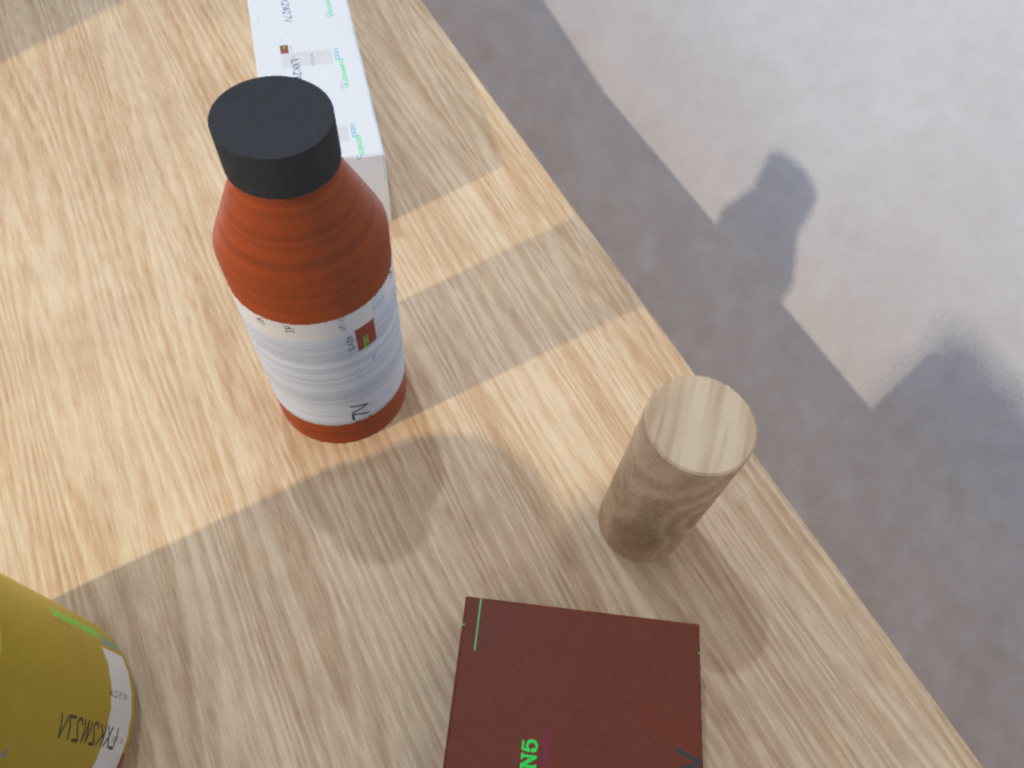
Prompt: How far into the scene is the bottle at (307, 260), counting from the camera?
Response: 196 millimeters

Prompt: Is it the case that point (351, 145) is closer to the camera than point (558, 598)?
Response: No

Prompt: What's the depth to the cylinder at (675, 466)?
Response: 197 millimeters

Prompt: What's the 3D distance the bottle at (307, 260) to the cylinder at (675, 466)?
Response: 112 millimeters

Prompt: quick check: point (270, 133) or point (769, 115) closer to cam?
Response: Point (270, 133)

